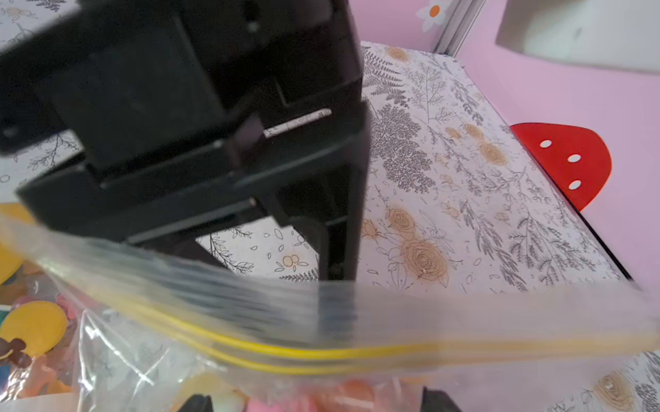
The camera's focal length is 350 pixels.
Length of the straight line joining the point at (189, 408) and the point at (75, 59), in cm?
7.5 cm
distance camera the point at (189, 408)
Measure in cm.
8.4 cm
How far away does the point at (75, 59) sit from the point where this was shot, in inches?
2.3 in
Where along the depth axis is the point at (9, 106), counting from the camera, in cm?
6.2 cm
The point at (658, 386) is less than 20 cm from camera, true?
no
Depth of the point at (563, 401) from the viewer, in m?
0.271 m
